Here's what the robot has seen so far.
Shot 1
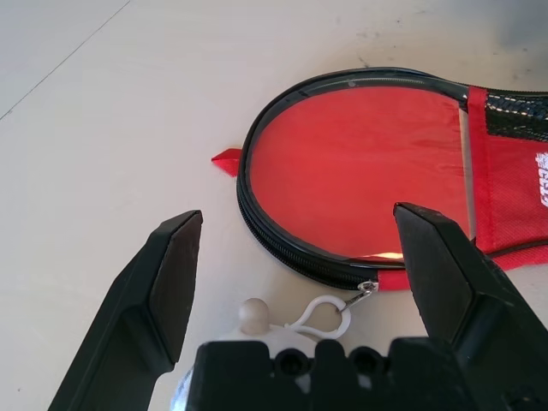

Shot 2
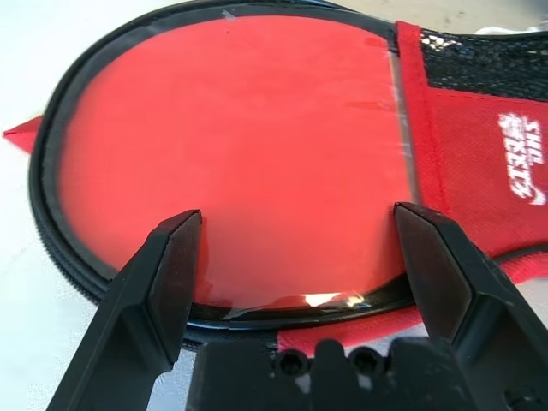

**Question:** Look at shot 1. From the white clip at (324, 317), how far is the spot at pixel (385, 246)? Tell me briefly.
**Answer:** 57 mm or so.

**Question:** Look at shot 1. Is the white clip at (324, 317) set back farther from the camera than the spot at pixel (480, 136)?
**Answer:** no

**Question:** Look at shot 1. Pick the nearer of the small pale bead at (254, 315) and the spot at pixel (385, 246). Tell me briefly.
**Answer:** The small pale bead at (254, 315) is nearer.

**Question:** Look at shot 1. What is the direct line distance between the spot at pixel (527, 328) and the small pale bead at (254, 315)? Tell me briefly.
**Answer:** They're about 109 mm apart.

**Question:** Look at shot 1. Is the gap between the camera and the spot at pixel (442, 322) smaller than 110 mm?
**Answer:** yes

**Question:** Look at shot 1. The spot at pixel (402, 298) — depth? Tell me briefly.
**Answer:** I'd say 196 mm.

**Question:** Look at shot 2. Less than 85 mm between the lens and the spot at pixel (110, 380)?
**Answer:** yes

